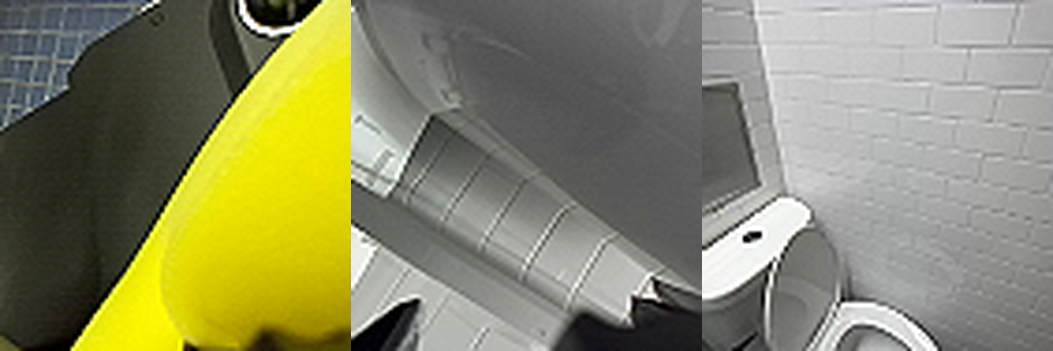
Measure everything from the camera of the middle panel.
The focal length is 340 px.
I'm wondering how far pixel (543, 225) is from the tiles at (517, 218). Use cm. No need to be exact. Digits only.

5

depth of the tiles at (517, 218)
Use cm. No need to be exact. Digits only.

62

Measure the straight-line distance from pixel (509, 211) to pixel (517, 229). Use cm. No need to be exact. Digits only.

4

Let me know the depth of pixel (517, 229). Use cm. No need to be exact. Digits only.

61

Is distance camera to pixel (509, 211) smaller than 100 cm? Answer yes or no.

Yes.

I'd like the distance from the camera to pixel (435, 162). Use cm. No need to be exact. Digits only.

63

